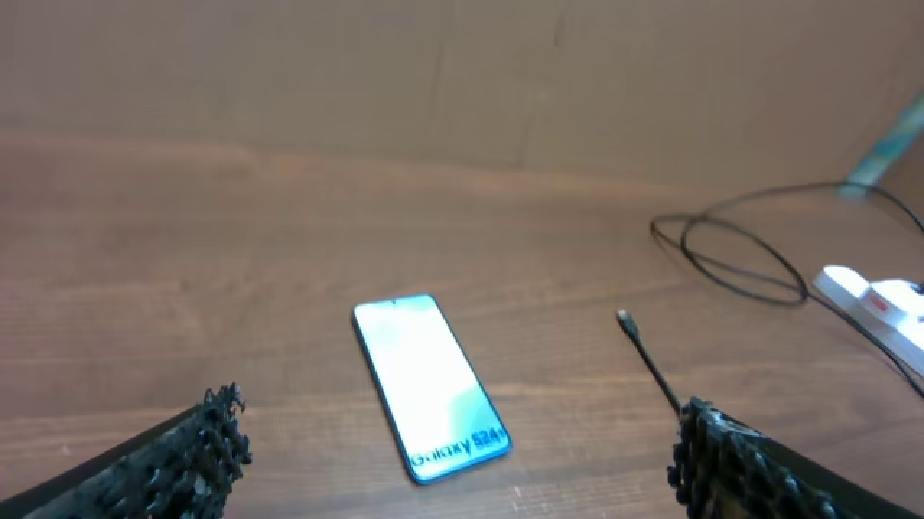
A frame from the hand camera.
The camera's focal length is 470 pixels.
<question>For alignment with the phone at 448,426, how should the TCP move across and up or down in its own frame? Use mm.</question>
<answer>Left by 10 mm, then down by 175 mm.</answer>
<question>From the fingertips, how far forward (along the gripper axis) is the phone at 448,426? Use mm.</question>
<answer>Around 171 mm.</answer>
